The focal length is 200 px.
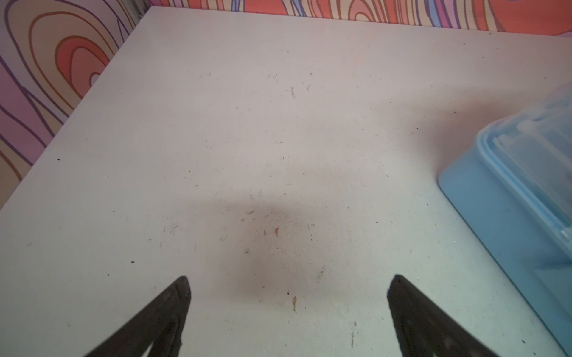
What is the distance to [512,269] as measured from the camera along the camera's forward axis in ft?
0.63

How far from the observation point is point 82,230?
212mm

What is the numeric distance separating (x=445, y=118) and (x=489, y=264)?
186 mm

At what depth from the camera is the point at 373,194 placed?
23.6 centimetres

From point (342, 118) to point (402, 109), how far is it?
0.308 feet

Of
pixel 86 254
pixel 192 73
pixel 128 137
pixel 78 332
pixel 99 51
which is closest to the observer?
pixel 78 332

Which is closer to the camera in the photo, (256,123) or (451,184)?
(451,184)

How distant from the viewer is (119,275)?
0.19 metres

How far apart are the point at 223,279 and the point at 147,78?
0.31 m

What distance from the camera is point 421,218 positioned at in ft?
0.74

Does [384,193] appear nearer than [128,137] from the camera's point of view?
Yes

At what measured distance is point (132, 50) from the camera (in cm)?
34.8

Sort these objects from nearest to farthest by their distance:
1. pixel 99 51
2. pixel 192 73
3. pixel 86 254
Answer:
1. pixel 86 254
2. pixel 192 73
3. pixel 99 51

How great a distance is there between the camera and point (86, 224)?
21.4cm

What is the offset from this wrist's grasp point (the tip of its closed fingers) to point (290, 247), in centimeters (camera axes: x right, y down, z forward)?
(0.4, 2.0, 11.4)

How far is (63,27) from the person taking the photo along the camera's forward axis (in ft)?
1.04

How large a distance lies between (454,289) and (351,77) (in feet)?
0.96

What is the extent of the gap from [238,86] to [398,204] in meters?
0.27

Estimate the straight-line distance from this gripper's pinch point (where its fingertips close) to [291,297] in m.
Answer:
0.11

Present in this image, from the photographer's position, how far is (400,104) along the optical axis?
302mm

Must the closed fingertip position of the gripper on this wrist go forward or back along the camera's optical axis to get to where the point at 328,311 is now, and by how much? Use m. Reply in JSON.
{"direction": "forward", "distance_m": 0.090}

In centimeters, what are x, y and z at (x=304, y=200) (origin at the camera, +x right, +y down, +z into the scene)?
(2.0, 2.7, 23.1)

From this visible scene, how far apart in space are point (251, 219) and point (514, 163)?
0.24 meters

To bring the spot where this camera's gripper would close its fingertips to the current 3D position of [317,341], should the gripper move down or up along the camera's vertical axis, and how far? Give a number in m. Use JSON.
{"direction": "down", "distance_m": 0.085}

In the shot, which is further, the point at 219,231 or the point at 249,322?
the point at 219,231

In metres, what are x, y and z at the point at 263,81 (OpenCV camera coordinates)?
(-0.039, -0.139, 0.318)

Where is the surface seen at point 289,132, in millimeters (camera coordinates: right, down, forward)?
(3, -55, 275)
